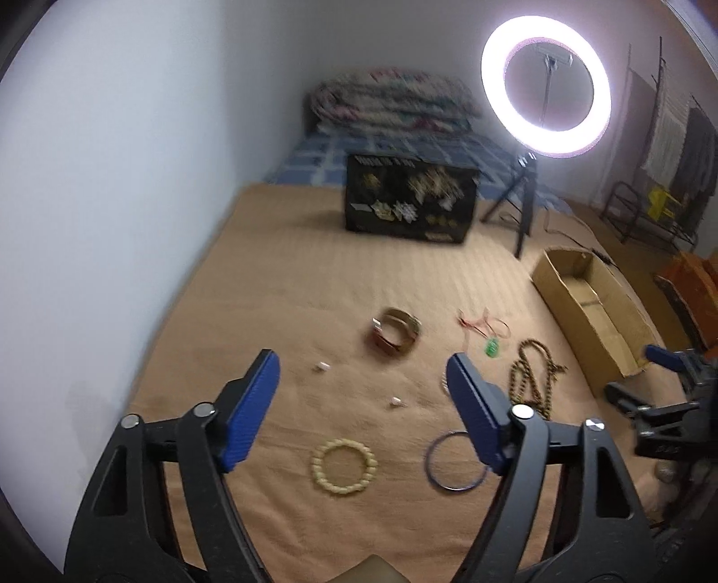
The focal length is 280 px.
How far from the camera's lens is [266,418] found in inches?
9.95

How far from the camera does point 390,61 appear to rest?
1126mm

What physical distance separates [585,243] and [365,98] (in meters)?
0.969

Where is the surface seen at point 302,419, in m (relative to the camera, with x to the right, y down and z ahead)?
(-0.059, 0.141, 0.257)

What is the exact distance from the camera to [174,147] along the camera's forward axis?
317 millimetres

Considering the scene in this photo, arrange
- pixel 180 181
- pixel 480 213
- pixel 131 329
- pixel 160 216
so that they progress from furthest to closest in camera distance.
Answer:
pixel 480 213 → pixel 180 181 → pixel 160 216 → pixel 131 329

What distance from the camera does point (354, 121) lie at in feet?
3.375

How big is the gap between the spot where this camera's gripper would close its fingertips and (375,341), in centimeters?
20.0

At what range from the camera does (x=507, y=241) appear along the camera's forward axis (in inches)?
20.37

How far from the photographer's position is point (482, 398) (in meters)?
0.078

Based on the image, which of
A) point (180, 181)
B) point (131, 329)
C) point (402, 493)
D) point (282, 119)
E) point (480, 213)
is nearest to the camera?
point (402, 493)

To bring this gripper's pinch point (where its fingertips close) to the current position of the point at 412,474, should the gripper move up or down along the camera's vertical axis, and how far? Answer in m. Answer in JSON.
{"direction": "down", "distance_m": 0.151}

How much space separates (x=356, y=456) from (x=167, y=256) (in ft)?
1.237

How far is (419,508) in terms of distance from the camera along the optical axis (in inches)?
7.55

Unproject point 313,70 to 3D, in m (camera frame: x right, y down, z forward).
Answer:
(-0.218, -1.009, 1.016)

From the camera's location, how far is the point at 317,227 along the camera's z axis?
0.506 metres

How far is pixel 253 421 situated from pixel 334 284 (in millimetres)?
322

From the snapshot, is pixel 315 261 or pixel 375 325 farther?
pixel 315 261

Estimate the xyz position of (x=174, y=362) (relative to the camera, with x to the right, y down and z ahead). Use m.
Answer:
(-0.235, 0.100, 0.282)

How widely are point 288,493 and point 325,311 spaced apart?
231 millimetres

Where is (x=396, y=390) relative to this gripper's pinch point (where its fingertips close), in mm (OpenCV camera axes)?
(41, 83, 155)

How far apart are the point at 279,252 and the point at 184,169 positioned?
22.1 centimetres

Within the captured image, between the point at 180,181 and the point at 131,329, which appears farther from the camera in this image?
the point at 180,181

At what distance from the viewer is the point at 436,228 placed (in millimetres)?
473

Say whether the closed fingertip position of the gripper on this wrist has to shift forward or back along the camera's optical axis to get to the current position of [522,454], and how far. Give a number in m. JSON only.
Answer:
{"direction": "back", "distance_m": 0.079}

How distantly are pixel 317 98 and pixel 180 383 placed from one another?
3.639ft

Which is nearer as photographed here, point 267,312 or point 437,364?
point 437,364
